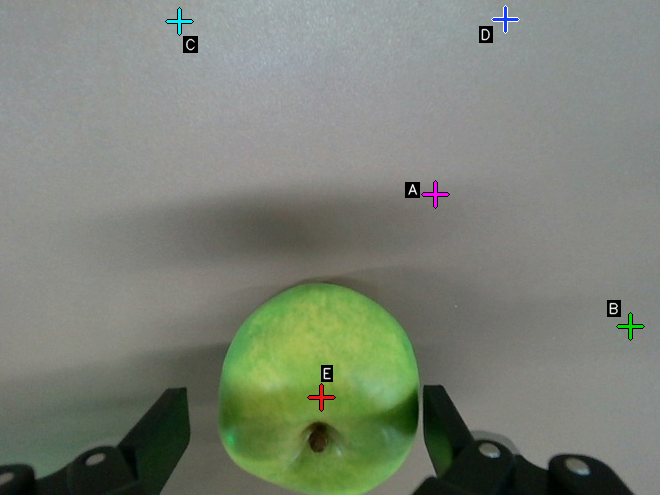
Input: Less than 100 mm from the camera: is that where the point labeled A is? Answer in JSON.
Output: {"result": false}
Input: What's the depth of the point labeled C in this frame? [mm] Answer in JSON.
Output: {"result_mm": 153}
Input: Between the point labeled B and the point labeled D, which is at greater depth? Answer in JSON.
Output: {"result": "point labeled B"}
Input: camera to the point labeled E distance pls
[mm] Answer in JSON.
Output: {"result_mm": 130}
